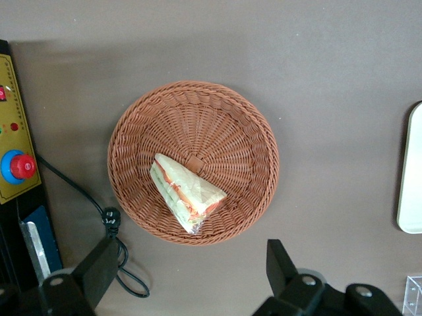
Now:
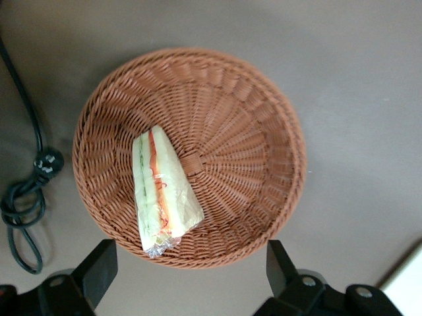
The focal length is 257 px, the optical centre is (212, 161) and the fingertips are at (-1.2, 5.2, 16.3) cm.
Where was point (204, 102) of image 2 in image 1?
[176, 120]
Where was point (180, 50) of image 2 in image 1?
[138, 100]
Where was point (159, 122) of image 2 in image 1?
[157, 150]
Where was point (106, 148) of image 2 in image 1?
[137, 187]
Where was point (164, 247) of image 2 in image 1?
[199, 224]
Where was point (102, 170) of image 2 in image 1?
[143, 202]
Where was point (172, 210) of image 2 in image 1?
[190, 198]
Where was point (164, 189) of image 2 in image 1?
[180, 188]
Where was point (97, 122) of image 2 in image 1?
[121, 174]
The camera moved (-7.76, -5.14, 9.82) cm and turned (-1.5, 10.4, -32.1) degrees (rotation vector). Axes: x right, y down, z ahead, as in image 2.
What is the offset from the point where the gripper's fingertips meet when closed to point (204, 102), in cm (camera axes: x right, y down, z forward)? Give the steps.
In image 1: (176, 120)
Lens distortion: small
Without the rotation = (176, 120) rotated by (1.5, -10.4, 32.1) degrees = (160, 85)
Parallax in x = 160 - 204 = -44 px
Pixels from centre = 160 - 212 = -52 px
Depth = (focal length * move right - pixels from centre * move ahead) / parallax = (257 * (-7.76) - (-52) * 9.82) / (-44) = (-1994.32 - (-510.64)) / (-44) = -1483.68 / (-44) = 33.7 cm
Right of the camera = (x - centre x) * depth / focal length = (204 - 212) * 33.7 / 257 = -1.0 cm
Down from the camera = (y - centre y) * depth / focal length = (102 - 161) * 33.7 / 257 = -7.7 cm
From the fingertips = (right, down, depth) - fingertips = (-1.0, -7.7, 33.7) - (-1.2, 5.2, 16.3) = (0.2, -12.9, 17.4) cm
Between the fingers? no
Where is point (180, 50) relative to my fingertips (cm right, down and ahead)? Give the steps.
In image 1: (138, 100)
Lens distortion: small
Without the rotation = (138, 100) rotated by (1.5, -10.4, 32.1) degrees = (136, 44)
Parallax in x = 136 - 180 = -44 px
Pixels from centre = 136 - 212 = -76 px
Depth = (focal length * move right - pixels from centre * move ahead) / parallax = (257 * (-7.76) - (-76) * 9.82) / (-44) = (-1994.32 - (-746.32)) / (-44) = -1248 / (-44) = 28.4 cm
Right of the camera = (x - centre x) * depth / focal length = (180 - 212) * 28.4 / 257 = -3.5 cm
Down from the camera = (y - centre y) * depth / focal length = (50 - 161) * 28.4 / 257 = -12.3 cm
From the fingertips = (right, down, depth) - fingertips = (-3.5, -12.3, 28.4) - (-1.2, 5.2, 16.3) = (-2.3, -17.5, 12.1) cm
Between the fingers? no
